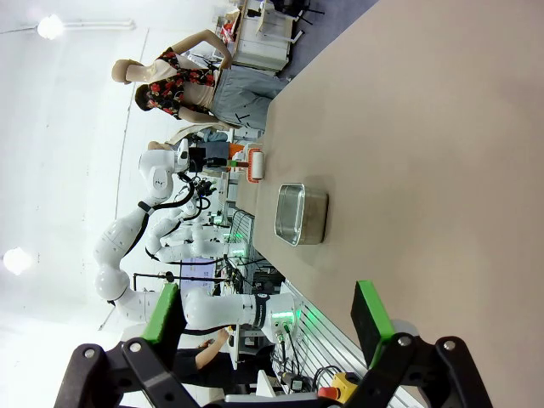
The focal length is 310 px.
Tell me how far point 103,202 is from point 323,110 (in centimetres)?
485.3

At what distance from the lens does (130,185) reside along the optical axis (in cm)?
469.3

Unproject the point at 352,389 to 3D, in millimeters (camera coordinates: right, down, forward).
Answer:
(180, 408, 599)

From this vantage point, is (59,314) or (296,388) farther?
(59,314)

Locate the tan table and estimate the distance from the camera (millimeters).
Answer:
(425, 153), 350 millimeters

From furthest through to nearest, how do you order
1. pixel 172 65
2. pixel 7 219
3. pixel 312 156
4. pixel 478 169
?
1. pixel 7 219
2. pixel 172 65
3. pixel 312 156
4. pixel 478 169

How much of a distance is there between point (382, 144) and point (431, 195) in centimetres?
13.8

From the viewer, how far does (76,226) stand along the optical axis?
14.563 ft

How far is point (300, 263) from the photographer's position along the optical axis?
71.9cm

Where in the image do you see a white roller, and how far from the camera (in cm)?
[256,164], 116.1 cm

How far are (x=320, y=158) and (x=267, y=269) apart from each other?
1.77 meters

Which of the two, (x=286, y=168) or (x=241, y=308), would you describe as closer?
(x=286, y=168)

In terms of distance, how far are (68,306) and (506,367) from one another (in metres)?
5.78

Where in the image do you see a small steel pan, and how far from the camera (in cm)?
(303, 212), 57.8 cm

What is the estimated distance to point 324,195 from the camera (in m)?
0.61

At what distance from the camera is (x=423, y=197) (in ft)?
1.14

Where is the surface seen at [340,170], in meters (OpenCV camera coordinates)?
(0.129, -0.074, 0.575)

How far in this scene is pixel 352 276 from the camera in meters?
0.49

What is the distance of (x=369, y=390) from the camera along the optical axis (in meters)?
0.07

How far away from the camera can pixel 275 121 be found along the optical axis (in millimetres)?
1079
